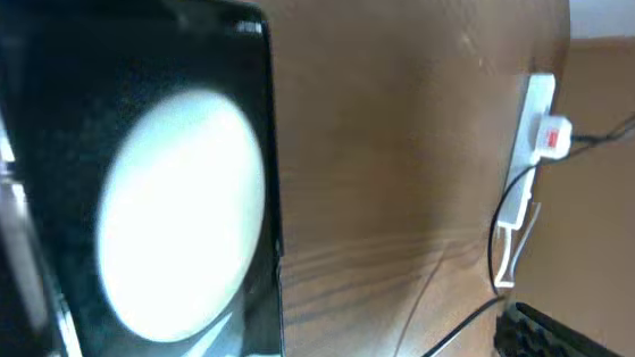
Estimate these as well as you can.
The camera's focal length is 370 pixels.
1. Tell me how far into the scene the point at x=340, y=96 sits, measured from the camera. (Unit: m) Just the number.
0.150
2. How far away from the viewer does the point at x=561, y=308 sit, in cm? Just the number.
74.4
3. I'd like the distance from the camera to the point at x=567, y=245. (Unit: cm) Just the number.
74.4
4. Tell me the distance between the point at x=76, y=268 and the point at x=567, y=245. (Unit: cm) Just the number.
89.2
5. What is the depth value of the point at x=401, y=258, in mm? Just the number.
233
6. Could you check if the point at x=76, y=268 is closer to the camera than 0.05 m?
no
